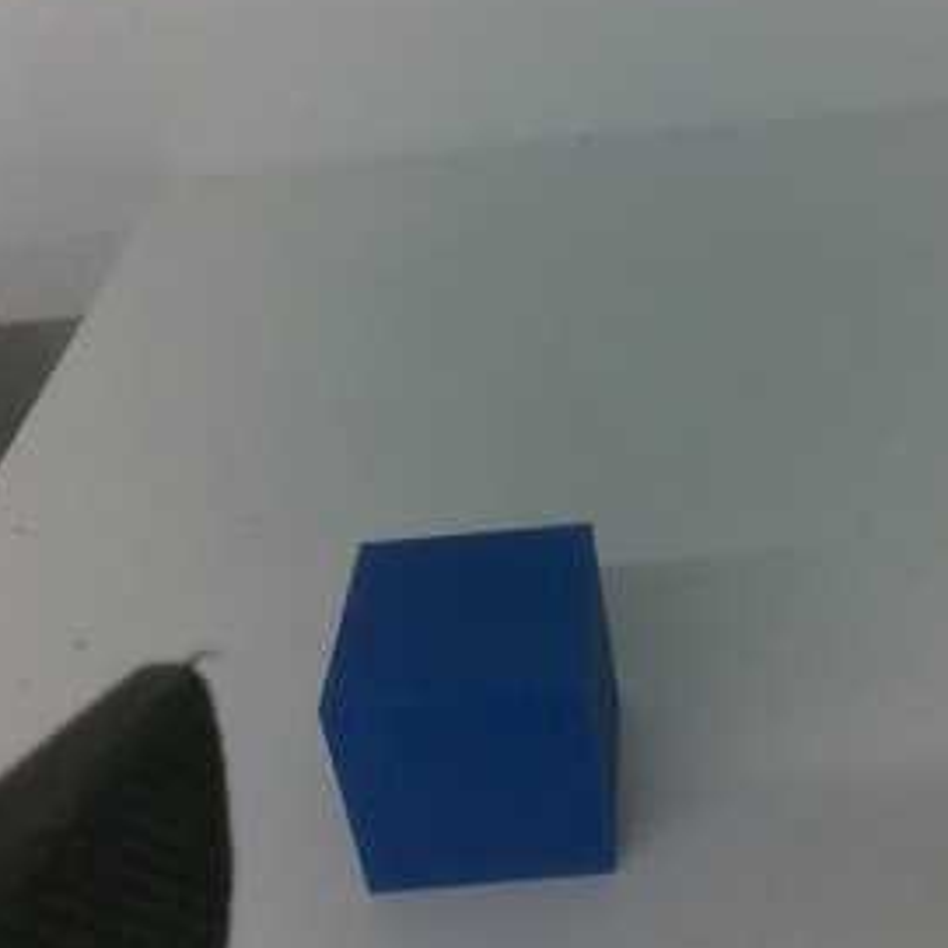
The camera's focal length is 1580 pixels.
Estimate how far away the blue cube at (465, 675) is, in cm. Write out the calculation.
Physical span ~ 6.8 cm
Endpoints: (453, 538), (485, 883)
Span in pixels = sqrt((485 - 453)**2 + (883 - 538)**2) = 346 px
Distance from the camera = focal length * physical span / span in pixels = 1580 * 6.8 / 346 = 31.1 cm
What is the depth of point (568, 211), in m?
0.58
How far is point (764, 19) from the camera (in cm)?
60.0
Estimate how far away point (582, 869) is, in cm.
31.5
